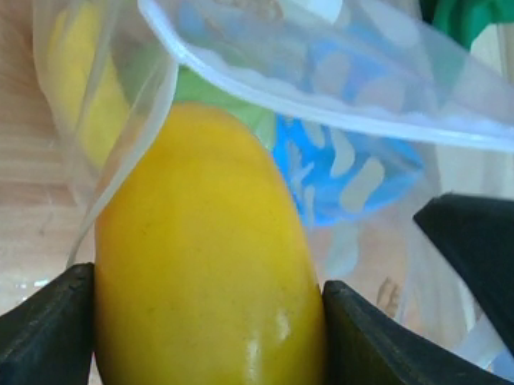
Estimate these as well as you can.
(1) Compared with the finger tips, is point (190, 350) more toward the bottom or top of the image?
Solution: Bottom.
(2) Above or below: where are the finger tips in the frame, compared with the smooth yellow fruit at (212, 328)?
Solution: Above.
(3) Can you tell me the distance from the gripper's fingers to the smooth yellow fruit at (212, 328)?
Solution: ~3.4 centimeters.
